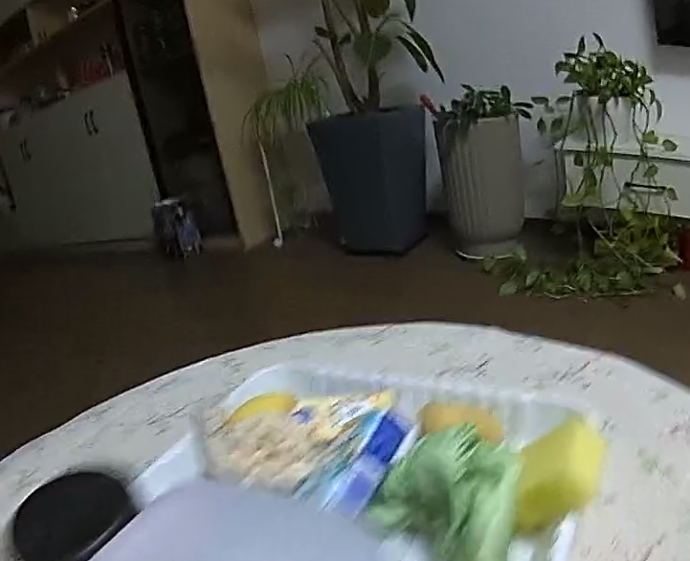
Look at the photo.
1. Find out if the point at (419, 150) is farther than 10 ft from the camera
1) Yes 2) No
2
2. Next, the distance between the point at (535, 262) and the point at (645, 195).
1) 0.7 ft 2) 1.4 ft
2
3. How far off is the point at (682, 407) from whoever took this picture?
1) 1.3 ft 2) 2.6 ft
1
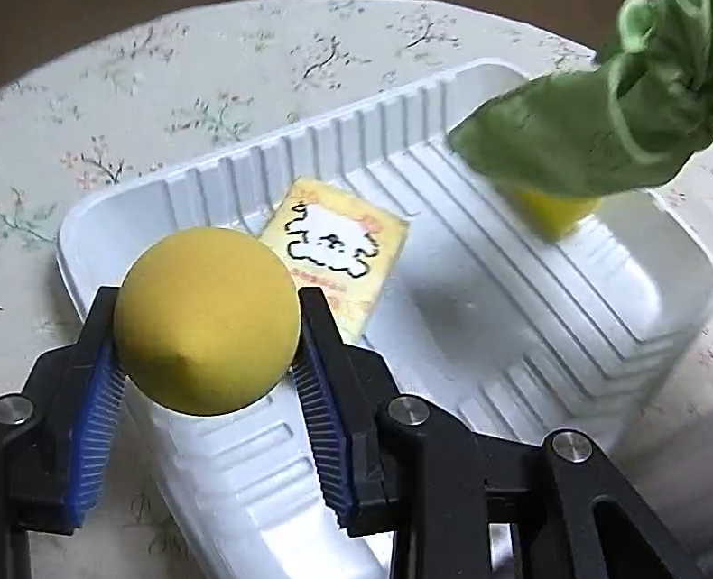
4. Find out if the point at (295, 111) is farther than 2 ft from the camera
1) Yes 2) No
2
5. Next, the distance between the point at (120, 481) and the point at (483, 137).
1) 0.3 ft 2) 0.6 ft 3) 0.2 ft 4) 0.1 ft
2
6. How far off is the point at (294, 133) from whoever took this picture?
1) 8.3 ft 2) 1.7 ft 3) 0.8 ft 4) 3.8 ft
3
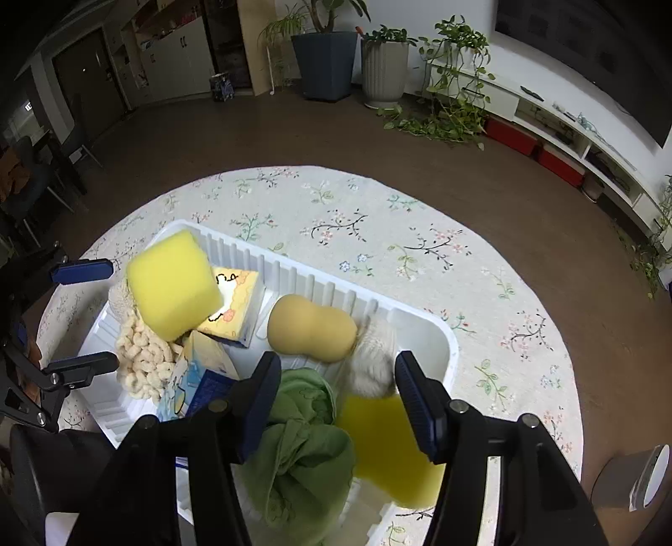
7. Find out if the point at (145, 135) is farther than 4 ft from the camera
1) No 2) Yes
2
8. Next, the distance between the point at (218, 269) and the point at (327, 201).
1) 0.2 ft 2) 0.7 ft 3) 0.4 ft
3
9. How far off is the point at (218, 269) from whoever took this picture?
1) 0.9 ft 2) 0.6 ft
2
